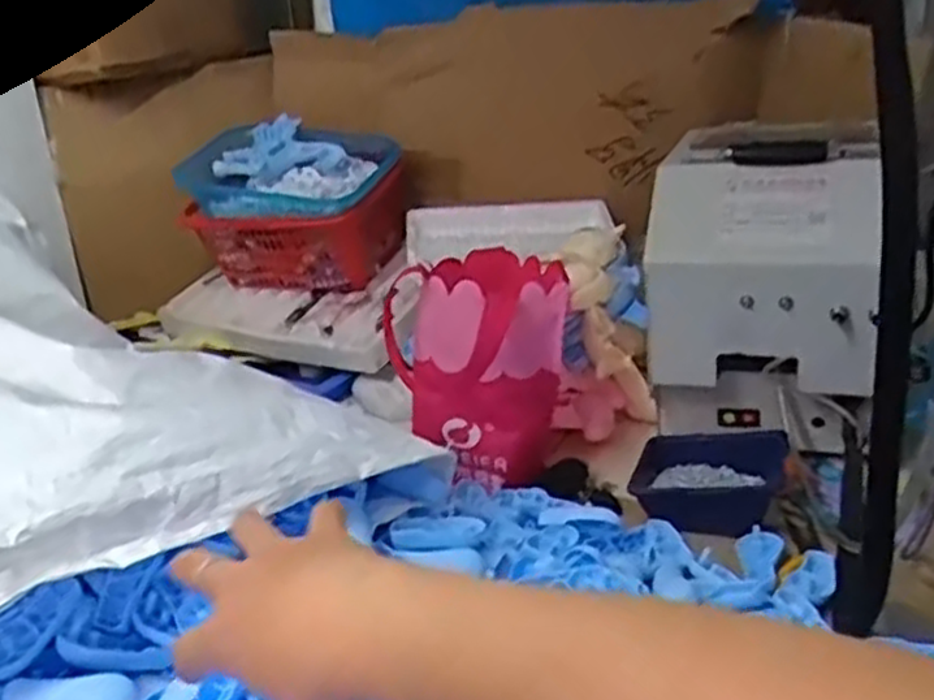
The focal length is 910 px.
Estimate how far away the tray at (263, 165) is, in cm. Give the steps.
Opposite edges: (174, 167), (396, 164)
Real span ≈ 28.8 cm
Span in pixels = √((396 − 174)² + (167 − 164)²) = 222 px
Distance from the camera = focal length × real span ÷ span in pixels = 910 × 28.8 ÷ 222 = 118.1 cm
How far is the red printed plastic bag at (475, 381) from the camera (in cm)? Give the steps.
Opposite edges: (488, 248), (488, 485)
Real span ≈ 21.9 cm
Span in pixels = 485 − 248 = 237 px
Distance from the camera = focal length × real span ÷ span in pixels = 910 × 21.9 ÷ 237 = 84.1 cm
